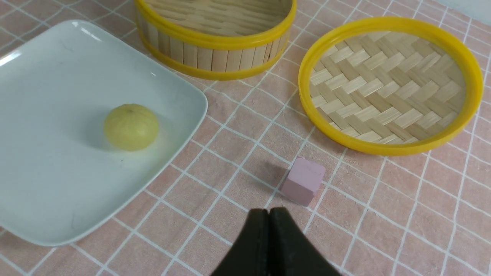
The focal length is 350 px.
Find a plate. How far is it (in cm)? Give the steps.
Pixel: (74, 74)
Endpoints: (11, 232), (128, 45)
Size in pixels = √((128 - 11)² + (232 - 45)²) = 221 px
Real size ≈ 26.0 cm
Depth = focal length · real size / size in pixels = 350 · 26.0 / 221 = 41.2 cm
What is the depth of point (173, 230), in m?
0.349
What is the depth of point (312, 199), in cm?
39.3
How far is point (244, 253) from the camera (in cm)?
8.5
